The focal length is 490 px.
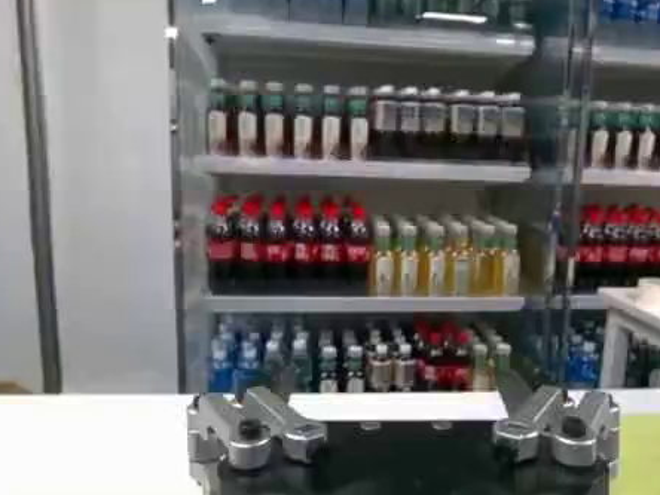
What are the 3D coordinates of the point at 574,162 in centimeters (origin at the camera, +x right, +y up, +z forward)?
(62.4, 21.6, 120.7)

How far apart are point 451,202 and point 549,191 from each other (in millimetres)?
435

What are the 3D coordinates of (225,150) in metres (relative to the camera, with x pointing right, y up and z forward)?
(-0.270, 0.252, 1.308)

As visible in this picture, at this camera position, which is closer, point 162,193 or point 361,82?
point 361,82

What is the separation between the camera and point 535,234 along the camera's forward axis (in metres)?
1.299

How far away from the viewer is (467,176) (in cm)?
132.1

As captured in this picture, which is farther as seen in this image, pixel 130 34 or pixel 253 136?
pixel 130 34

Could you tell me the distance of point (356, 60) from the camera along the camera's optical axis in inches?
58.35

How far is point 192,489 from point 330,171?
967 millimetres

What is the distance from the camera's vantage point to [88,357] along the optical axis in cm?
194.8

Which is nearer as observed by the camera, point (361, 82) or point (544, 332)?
point (544, 332)

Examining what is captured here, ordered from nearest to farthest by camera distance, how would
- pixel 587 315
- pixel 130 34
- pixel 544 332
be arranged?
pixel 544 332 → pixel 587 315 → pixel 130 34

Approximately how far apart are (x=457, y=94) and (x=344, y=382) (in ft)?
2.833

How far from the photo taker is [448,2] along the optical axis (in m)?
1.305

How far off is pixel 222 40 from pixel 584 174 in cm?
106.9

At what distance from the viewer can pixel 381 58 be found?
1.446 m

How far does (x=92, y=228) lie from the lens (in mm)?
1876

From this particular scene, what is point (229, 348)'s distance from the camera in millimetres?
1391

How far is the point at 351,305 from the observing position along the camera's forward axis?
1306 mm

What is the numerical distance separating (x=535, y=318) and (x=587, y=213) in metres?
0.369

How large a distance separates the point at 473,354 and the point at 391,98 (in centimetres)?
74.4

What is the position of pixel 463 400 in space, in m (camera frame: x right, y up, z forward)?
(0.165, -0.189, 0.591)

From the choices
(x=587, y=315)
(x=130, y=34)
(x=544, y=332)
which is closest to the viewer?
(x=544, y=332)
